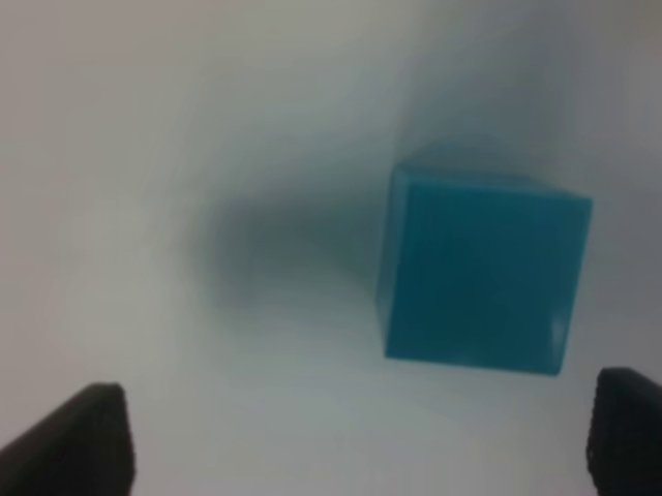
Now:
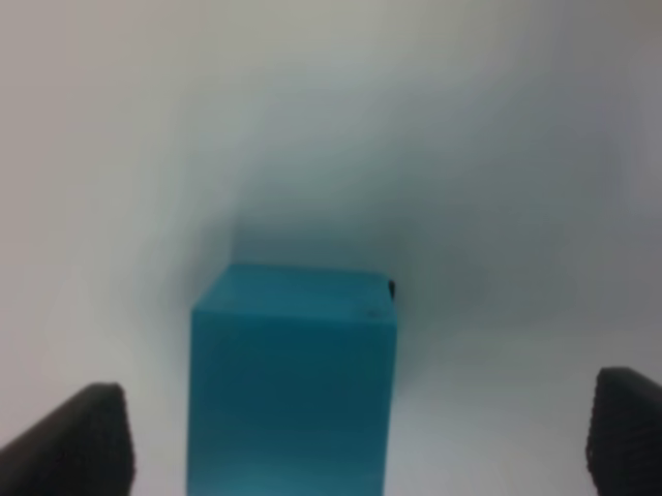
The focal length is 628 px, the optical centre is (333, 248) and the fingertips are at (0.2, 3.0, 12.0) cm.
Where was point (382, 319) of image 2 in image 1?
[575, 196]
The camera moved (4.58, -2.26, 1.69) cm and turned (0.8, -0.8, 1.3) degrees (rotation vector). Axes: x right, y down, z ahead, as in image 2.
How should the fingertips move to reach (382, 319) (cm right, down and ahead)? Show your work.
Same point in image 1: (575, 196)
Lens distortion: small
Corrected for the turn = (575, 196) rotated by (-0.8, 0.8, -1.3) degrees = (584, 199)
Parallax in x = 584 - 382 = 202 px
Pixels from centre = 584 - 333 = 251 px
Depth = (focal length * move right - pixels from centre * move ahead) / parallax = (628 * 4.58 - 251 * 1.69) / 202 = (2876.24 - 424.19) / 202 = 2452.05 / 202 = 12.1 cm
Right of the camera = (x - centre x) * depth / focal length = (382 - 333) * 12.1 / 628 = 0.9 cm
Down from the camera = (y - centre y) * depth / focal length = (319 - 248) * 12.1 / 628 = 1.4 cm
From the fingertips = (right, down, depth) - fingertips = (0.9, 1.4, 12.1) - (0.2, 3.0, 12.0) = (0.7, -1.6, 0.1) cm
Would closing now pinch that exact spot? maybe
